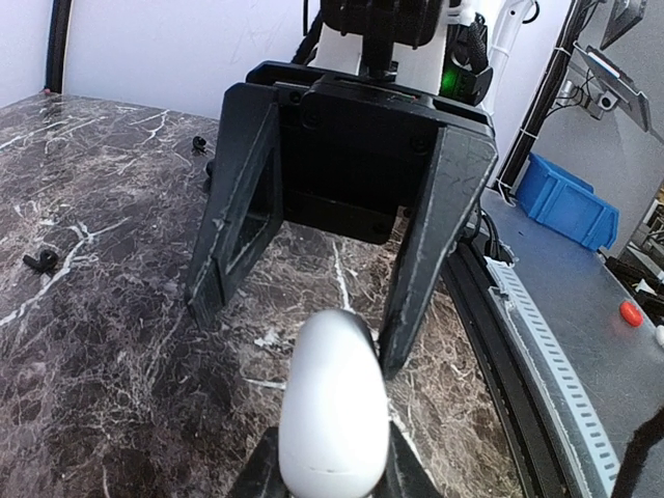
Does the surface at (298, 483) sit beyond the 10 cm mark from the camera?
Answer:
No
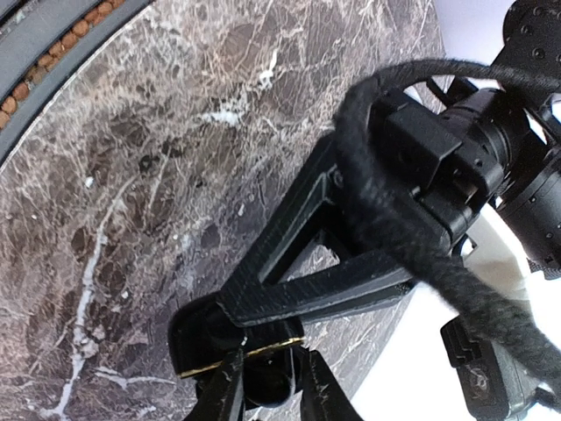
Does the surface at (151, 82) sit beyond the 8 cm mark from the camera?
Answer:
Yes
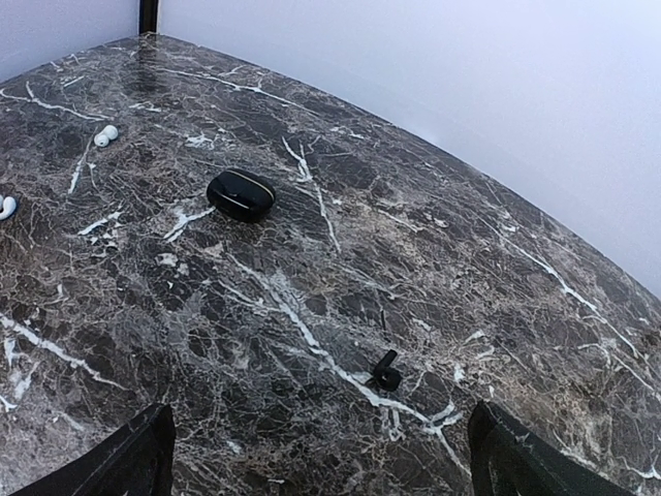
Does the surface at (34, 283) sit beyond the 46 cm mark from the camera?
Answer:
No
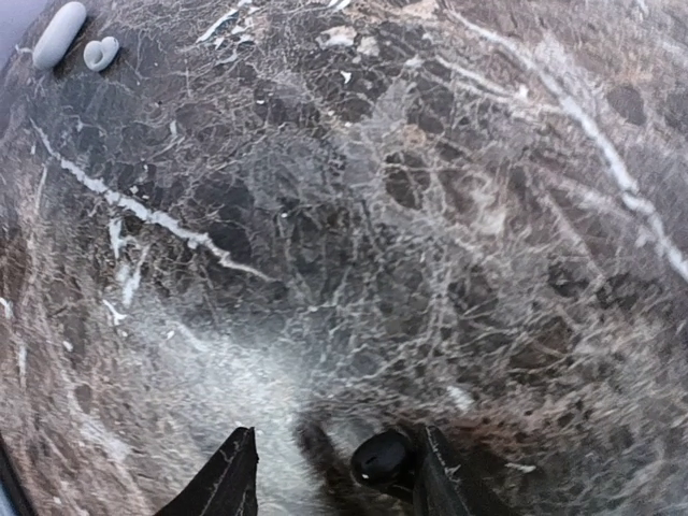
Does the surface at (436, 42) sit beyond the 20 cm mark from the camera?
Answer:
No
